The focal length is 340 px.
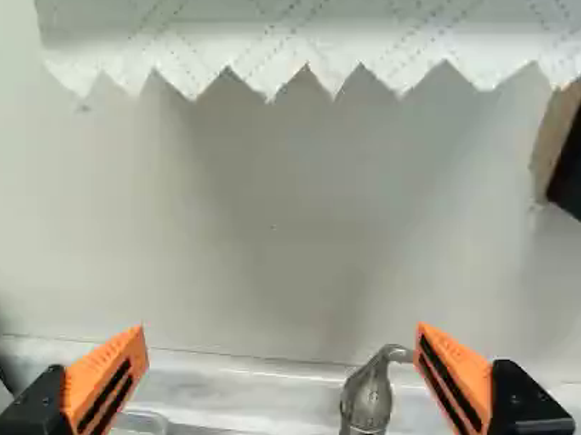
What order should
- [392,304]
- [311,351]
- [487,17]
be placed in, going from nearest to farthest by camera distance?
[487,17] < [392,304] < [311,351]

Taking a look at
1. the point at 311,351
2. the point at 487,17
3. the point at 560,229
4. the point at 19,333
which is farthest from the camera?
the point at 19,333

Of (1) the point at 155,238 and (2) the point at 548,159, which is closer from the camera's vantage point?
(2) the point at 548,159

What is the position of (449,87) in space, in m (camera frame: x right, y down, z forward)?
(0.122, -0.099, 0.281)

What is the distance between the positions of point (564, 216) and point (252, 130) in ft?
0.96

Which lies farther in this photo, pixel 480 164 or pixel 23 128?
pixel 23 128

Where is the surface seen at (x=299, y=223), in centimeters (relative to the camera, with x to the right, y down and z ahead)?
(0.9, 0.8, 34.9)

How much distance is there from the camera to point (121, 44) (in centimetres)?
11.5

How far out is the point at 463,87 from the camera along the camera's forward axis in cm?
28.0

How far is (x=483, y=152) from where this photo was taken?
301 mm

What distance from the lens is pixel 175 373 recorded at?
441 mm

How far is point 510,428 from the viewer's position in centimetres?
10.5

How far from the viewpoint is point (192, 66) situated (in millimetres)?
114

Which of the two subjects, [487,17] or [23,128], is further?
[23,128]

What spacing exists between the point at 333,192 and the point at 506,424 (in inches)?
9.58

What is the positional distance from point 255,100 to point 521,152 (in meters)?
0.23

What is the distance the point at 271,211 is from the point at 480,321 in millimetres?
268

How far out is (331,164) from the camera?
318mm

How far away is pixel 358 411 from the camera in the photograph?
0.972 feet

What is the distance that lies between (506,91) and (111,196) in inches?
14.59

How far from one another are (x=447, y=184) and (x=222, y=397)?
391 mm

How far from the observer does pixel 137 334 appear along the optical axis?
166 millimetres

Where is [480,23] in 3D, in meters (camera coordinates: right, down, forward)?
(0.053, -0.054, 0.104)
